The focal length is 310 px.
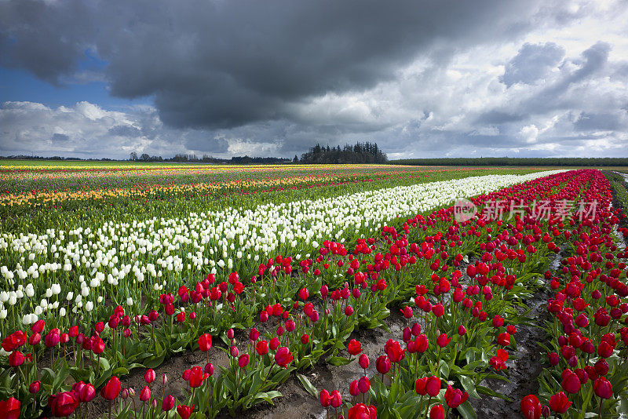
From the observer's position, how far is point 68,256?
582 cm

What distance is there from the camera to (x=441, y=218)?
9.31 meters

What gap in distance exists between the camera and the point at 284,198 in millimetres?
16156

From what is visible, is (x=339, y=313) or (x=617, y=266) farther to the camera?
(x=617, y=266)

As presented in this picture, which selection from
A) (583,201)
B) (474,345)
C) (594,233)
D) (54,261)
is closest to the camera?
(474,345)

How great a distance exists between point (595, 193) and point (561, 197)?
412 cm

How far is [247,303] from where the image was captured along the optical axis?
4.93 m

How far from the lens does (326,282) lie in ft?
18.7

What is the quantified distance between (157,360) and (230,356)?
808 mm

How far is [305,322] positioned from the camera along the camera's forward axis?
13.2 feet

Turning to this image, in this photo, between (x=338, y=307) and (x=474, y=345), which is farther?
(x=338, y=307)

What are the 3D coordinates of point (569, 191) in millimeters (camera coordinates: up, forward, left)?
(854, 14375, -11830)

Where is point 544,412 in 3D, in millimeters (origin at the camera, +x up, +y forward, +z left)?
(-1379, 2109, -1565)

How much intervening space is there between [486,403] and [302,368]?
6.25 feet

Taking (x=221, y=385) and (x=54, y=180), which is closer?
(x=221, y=385)

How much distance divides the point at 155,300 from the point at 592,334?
5940 millimetres

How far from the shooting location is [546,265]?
675cm

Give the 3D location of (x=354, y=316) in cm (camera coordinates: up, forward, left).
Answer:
(-150, 434, -57)

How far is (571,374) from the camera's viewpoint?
2.19 m

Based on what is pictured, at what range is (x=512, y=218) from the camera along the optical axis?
11.0m

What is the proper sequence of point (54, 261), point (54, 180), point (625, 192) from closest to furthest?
point (54, 261) < point (625, 192) < point (54, 180)

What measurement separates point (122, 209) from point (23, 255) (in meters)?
6.32

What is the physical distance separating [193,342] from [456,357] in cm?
316
